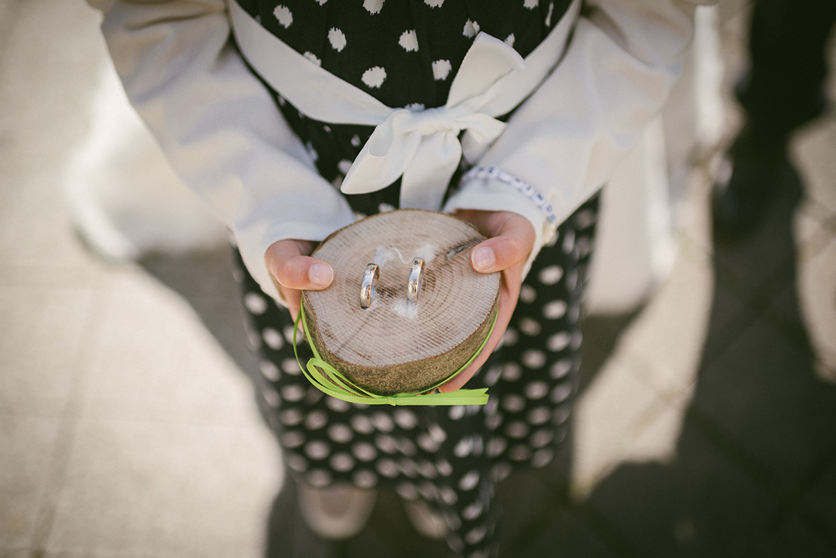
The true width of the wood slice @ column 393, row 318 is 9.5cm.
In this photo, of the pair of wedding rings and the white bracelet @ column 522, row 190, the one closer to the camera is the pair of wedding rings.
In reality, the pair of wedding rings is 3.0cm wide.
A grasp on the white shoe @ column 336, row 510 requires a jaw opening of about 6.4cm.
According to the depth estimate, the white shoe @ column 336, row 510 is 51.8cm from the camera.
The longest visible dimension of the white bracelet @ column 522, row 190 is 5.6cm.
